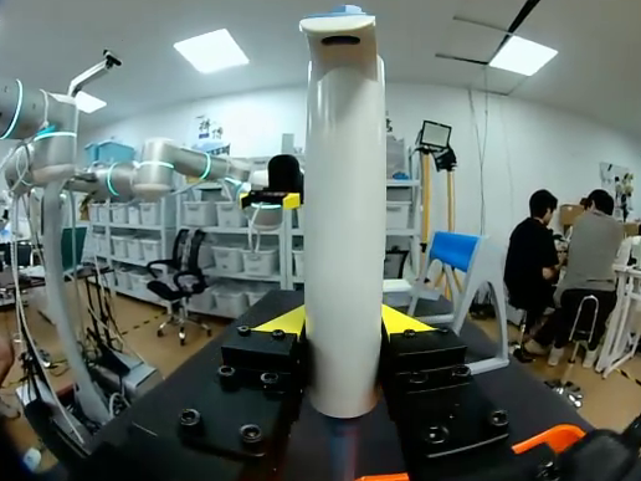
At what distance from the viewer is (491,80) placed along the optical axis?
207.9 cm

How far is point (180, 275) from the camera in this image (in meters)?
1.841

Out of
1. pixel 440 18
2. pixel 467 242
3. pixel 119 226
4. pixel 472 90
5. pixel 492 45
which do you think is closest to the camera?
pixel 467 242

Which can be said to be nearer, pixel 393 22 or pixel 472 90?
pixel 393 22

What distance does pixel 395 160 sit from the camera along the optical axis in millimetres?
2574

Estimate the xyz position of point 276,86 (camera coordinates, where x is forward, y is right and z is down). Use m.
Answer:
(2.710, -0.567, -1.808)

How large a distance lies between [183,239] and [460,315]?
2423 millimetres

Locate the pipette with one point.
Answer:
(343,208)

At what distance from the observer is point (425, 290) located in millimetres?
899

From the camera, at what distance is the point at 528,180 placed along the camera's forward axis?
2355 millimetres

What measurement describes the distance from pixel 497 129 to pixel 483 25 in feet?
4.699

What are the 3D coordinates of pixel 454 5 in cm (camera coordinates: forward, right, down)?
(113.5, 93.8, -169.5)

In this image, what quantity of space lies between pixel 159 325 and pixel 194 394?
2337 mm

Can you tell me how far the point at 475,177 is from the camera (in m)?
2.449

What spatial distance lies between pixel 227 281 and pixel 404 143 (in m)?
2.406

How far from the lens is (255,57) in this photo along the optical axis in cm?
210.9

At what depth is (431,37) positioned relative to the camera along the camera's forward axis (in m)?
1.604

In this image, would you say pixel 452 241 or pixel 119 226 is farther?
pixel 119 226
